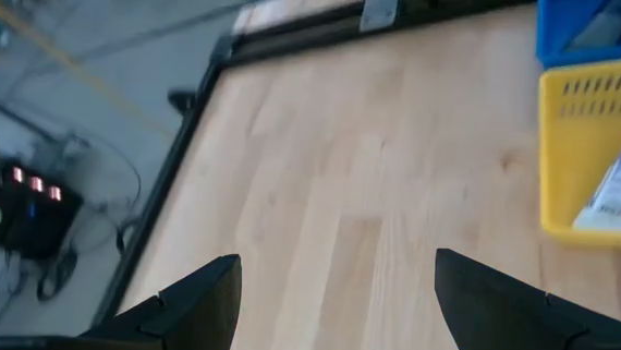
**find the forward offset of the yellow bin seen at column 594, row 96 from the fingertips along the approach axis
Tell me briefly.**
8.7 in ahead.

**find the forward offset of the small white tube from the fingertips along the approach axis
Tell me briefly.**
6.2 in ahead.

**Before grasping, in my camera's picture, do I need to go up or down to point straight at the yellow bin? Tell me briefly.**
Up, as the camera sees it.

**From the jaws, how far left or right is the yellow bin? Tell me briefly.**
My estimate is 9.6 in right.

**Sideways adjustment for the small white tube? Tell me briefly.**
9.1 in right, more or less.

